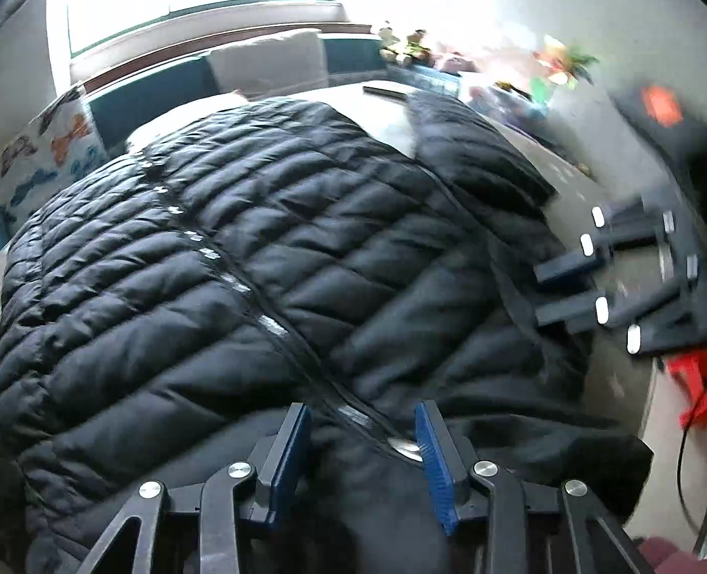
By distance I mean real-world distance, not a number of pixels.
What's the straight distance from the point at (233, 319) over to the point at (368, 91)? About 740 mm
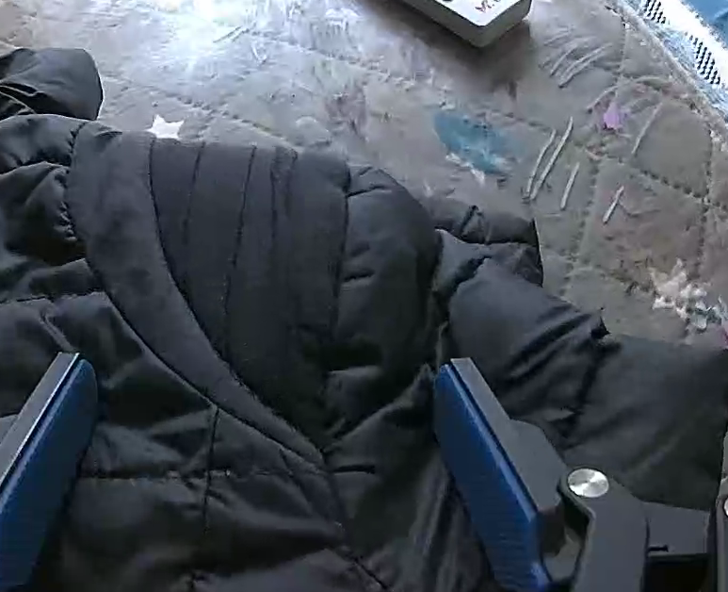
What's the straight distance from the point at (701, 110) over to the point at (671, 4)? About 553 mm
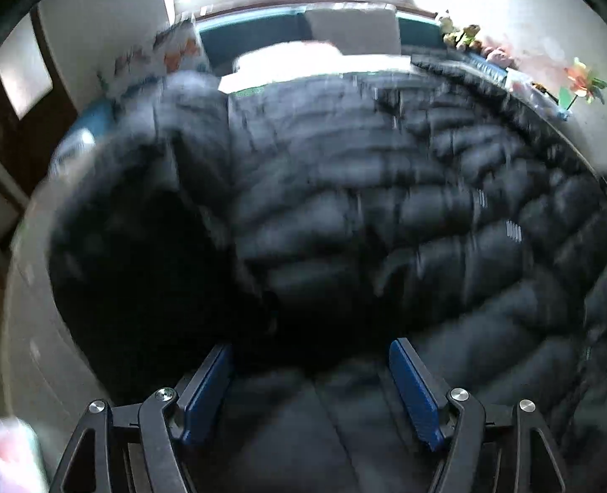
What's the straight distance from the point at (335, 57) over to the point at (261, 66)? About 424 mm
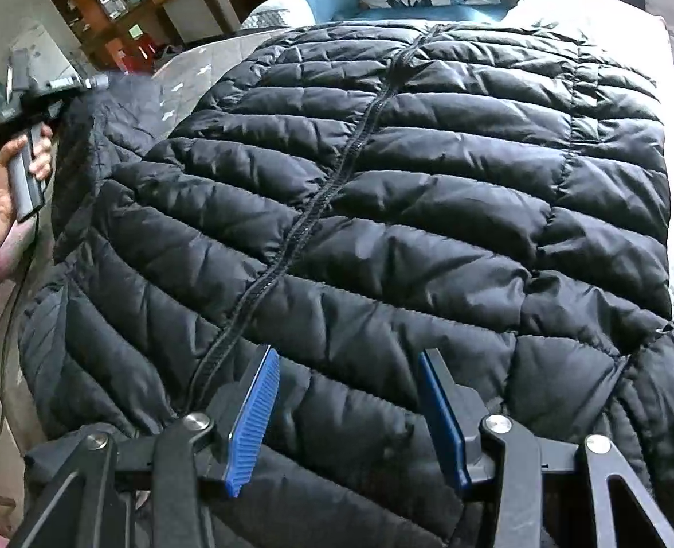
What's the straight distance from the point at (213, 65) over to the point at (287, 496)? About 544 mm
